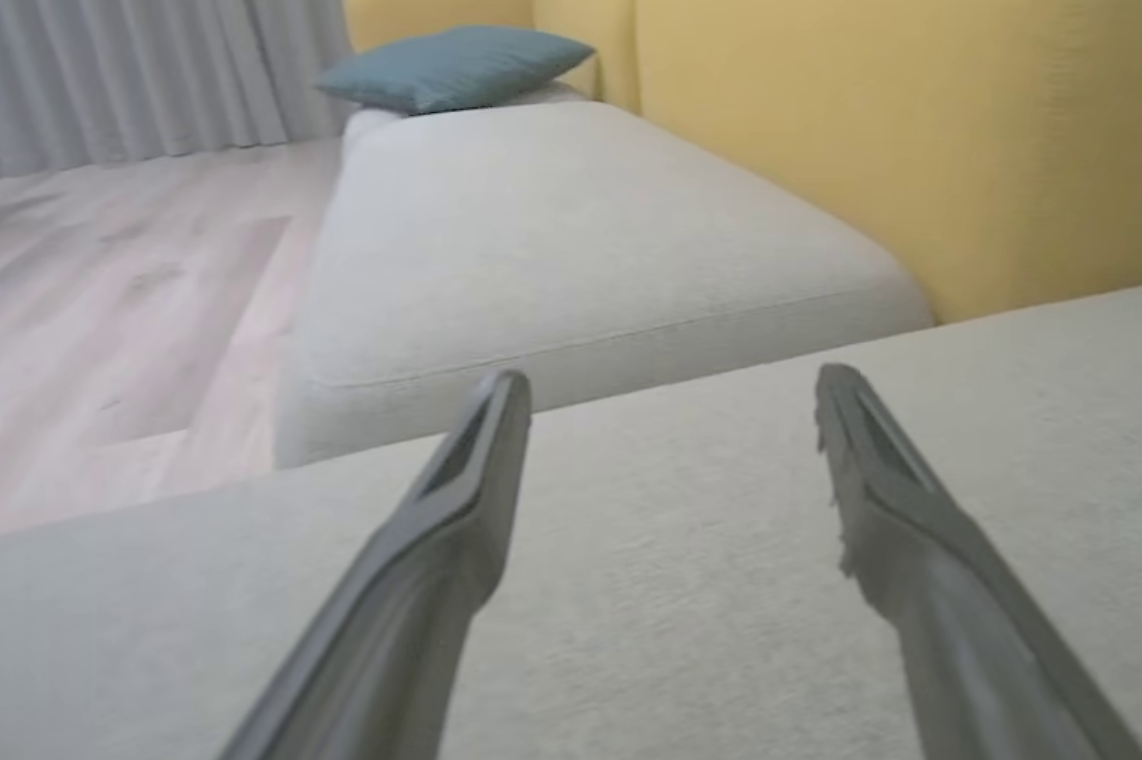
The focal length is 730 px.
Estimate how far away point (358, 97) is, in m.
1.611
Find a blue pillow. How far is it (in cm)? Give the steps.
Location: (452, 66)
Endpoints: (316, 85), (593, 53)
Apparent size = sqrt((593 - 316)**2 + (85 - 53)**2) = 279 px
Actual size ~ 64.4 cm
Depth = focal length * actual size / apparent size = 730 * 64.4 / 279 = 168.5 cm
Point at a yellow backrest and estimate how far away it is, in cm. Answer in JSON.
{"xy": [969, 58], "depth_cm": 61.3}
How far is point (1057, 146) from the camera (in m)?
0.576
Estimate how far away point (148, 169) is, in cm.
297.4
